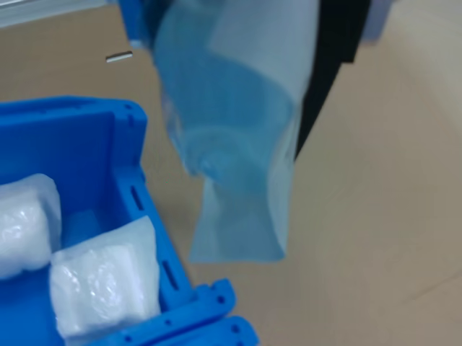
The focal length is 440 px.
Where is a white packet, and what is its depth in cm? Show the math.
Pixel: (103, 277)
Opposite edges: (52, 305), (157, 263)
Apparent size = sqrt((157 - 52)^2 + (305 - 263)^2) = 113 px
Physical size: about 7.2 cm
Distance = focal length * physical size / apparent size = 440 * 7.2 / 113 = 28.0 cm
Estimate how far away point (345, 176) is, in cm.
40.7
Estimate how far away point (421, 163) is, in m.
0.42
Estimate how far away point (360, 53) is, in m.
0.49
